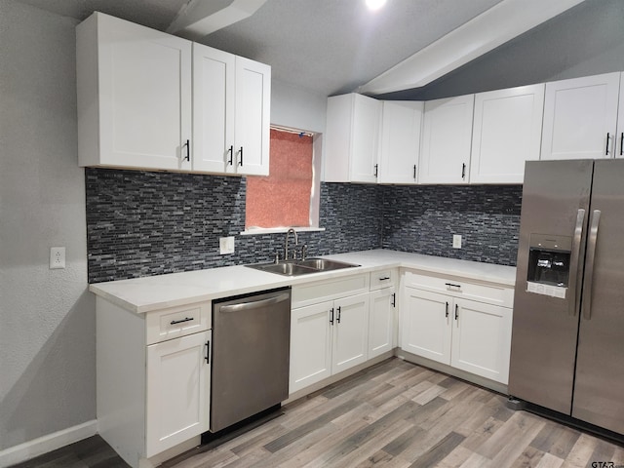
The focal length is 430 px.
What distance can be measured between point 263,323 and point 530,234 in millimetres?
1813

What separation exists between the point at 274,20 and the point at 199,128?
85 cm

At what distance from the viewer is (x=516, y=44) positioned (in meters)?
3.52

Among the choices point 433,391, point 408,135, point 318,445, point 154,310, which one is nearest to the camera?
point 154,310

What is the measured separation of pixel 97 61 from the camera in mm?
2059

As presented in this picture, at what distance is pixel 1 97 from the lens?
2064 mm

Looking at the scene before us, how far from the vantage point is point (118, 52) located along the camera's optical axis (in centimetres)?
211

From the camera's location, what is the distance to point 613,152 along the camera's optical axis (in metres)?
2.77

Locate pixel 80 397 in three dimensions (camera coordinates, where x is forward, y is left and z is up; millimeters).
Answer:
(2434, 1306, -921)

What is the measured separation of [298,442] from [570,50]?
3373 millimetres

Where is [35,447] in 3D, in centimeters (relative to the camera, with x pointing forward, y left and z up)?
(228, 146, -112)

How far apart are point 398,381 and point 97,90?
9.09ft

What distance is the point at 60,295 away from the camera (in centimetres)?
232

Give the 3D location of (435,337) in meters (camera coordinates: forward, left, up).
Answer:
(3.44, -0.98, -0.83)

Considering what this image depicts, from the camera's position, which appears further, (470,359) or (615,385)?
(470,359)

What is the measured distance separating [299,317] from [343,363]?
64 centimetres

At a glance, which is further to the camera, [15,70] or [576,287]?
[576,287]

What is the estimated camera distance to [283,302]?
2.68 metres

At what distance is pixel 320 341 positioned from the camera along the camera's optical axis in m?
3.00

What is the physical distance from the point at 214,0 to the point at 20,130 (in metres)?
1.17

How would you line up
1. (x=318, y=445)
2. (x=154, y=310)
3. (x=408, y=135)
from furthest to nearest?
(x=408, y=135), (x=318, y=445), (x=154, y=310)

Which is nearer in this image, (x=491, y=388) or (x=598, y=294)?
(x=598, y=294)

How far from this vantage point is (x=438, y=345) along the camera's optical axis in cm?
343
